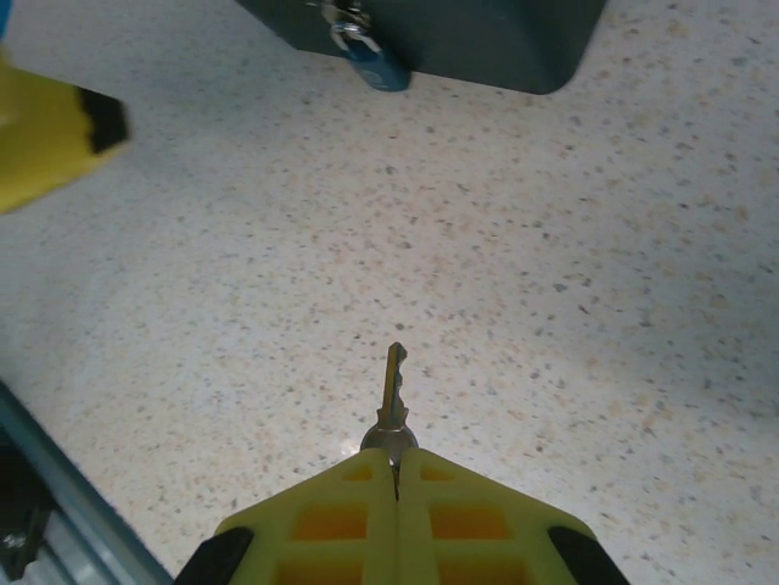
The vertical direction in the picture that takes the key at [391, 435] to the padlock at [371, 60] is up.
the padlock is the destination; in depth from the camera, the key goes farther
